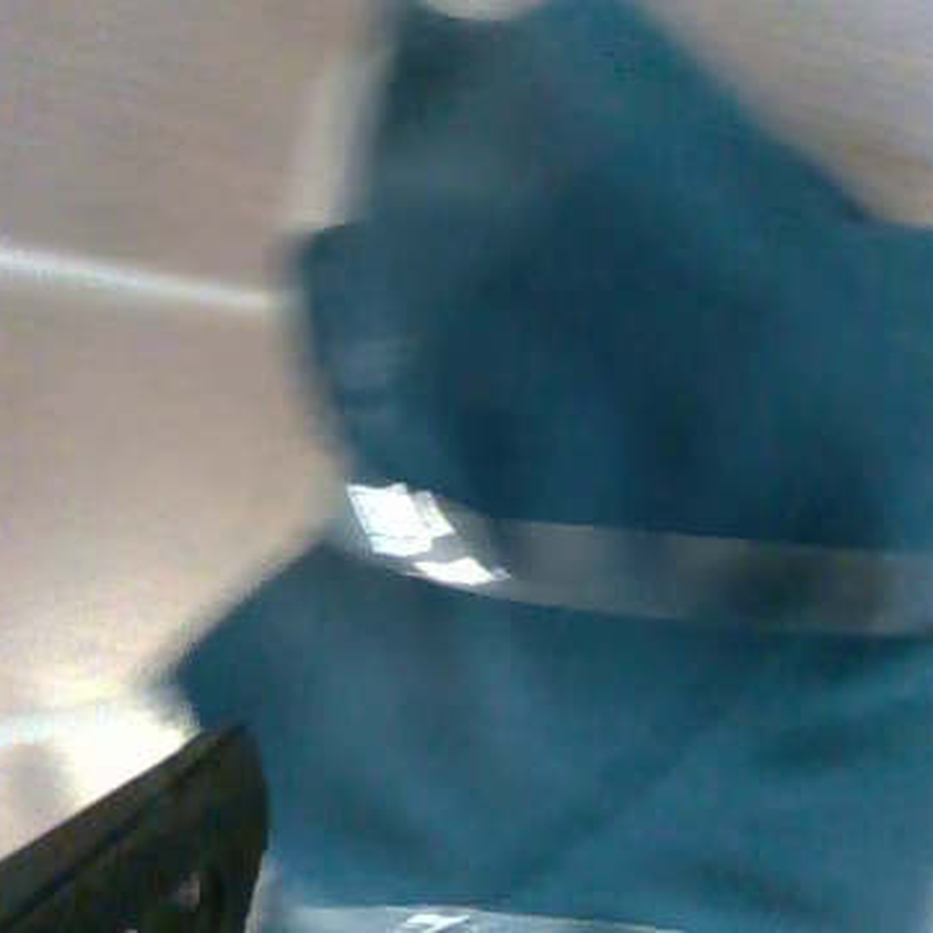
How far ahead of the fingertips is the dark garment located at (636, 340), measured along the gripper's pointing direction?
Around 0.098 m
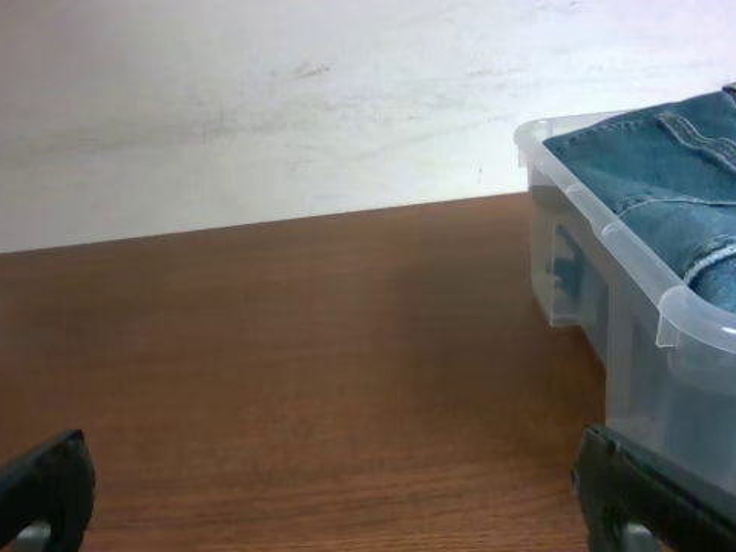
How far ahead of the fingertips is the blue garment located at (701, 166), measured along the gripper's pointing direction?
Around 0.211 m
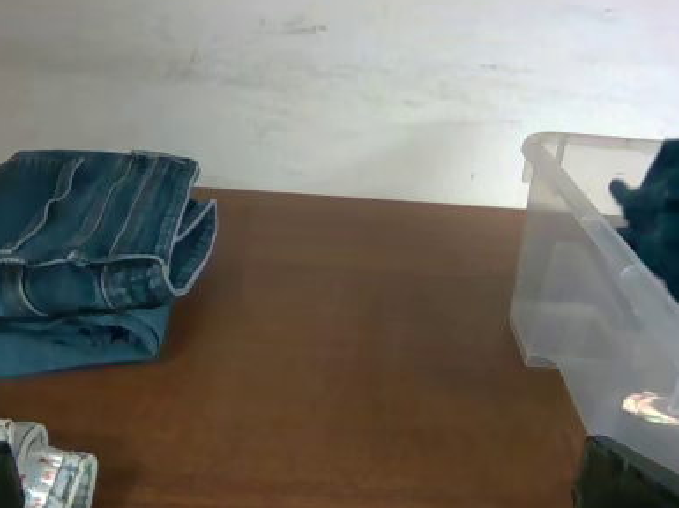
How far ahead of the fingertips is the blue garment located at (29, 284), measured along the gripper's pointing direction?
Around 0.235 m
